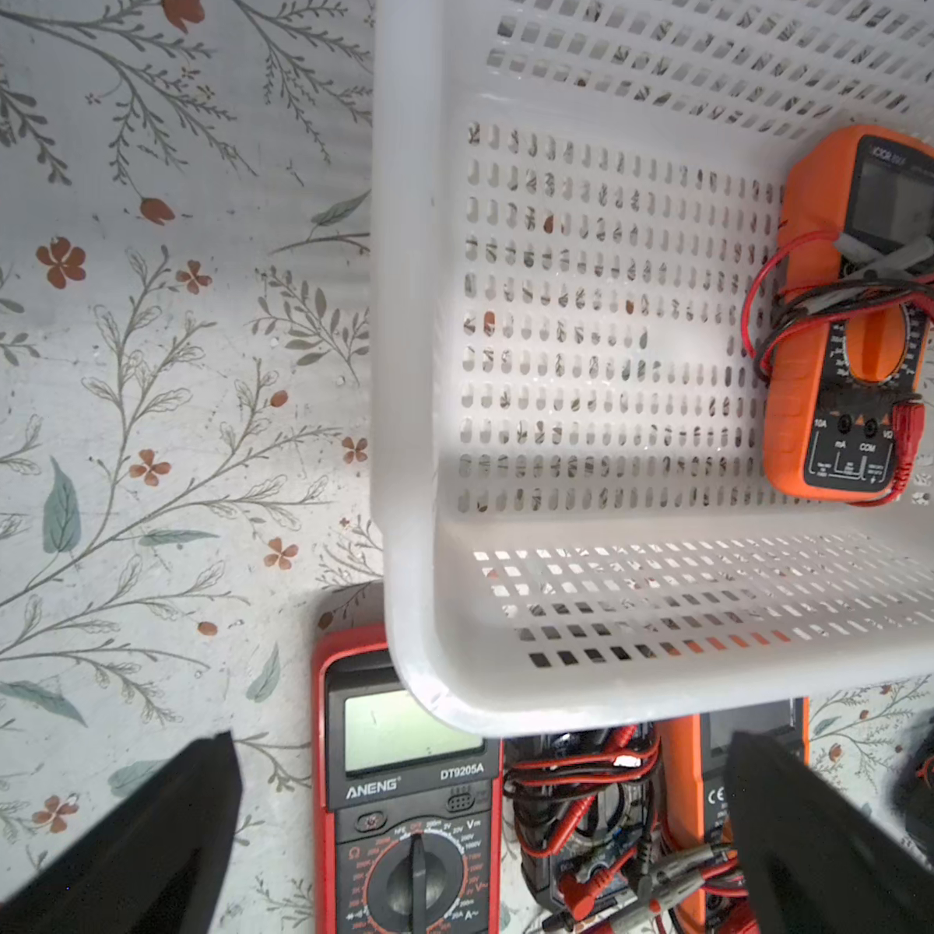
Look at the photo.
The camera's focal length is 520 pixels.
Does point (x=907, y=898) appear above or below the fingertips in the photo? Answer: Below
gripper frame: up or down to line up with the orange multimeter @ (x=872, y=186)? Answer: Up
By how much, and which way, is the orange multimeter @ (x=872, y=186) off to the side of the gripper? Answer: 7.8 inches right
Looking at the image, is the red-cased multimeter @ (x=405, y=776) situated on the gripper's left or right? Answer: Left
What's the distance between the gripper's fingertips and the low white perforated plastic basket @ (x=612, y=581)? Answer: 5.9 inches
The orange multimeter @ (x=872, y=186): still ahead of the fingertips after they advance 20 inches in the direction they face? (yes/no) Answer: No
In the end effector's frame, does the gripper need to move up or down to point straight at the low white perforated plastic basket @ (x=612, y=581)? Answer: Down
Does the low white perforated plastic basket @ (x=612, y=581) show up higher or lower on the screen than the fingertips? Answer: Higher
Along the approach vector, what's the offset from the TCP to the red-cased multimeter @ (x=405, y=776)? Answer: 3.4 inches
